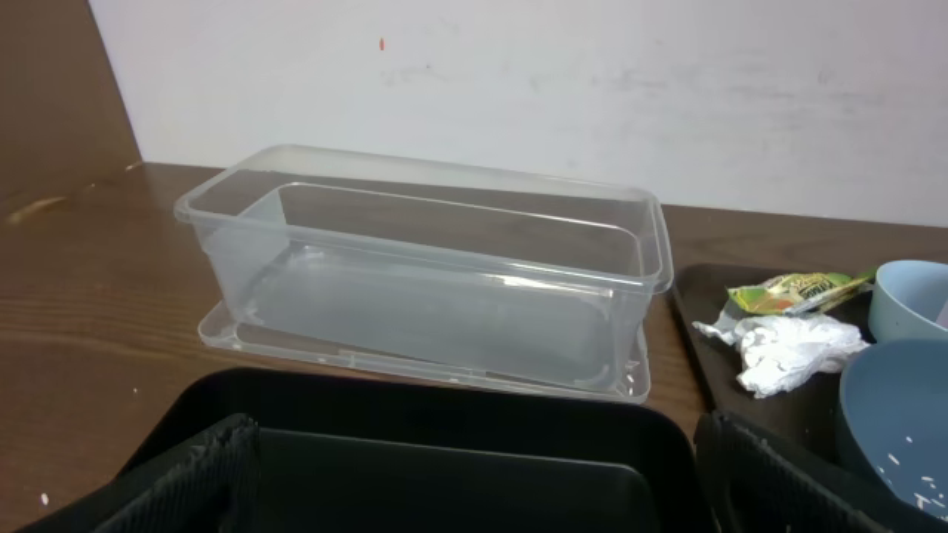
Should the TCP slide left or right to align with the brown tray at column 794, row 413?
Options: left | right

right

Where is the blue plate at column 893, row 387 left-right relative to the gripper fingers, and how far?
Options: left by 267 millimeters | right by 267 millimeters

right by 267 millimeters

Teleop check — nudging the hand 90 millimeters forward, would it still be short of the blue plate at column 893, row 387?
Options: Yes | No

Yes

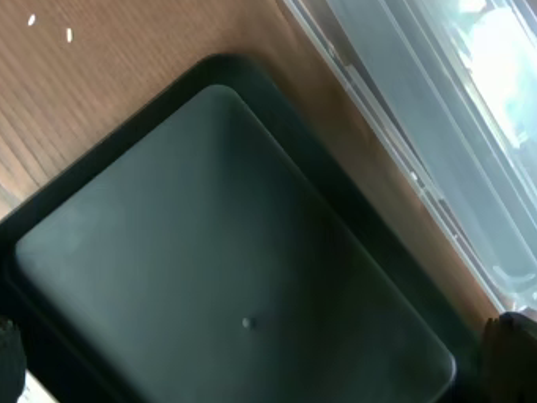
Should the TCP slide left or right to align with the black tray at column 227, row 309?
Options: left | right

left

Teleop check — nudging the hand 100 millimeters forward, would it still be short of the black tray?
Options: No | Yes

Yes

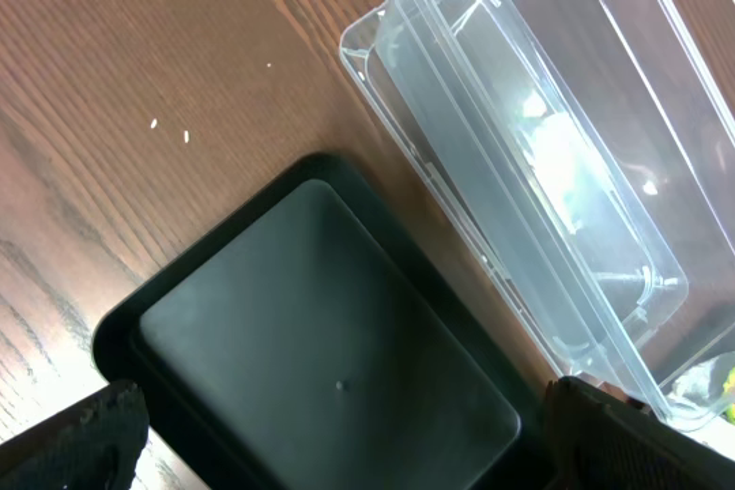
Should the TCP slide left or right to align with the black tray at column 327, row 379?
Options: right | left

left

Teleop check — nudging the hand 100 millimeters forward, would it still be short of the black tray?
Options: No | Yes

Yes

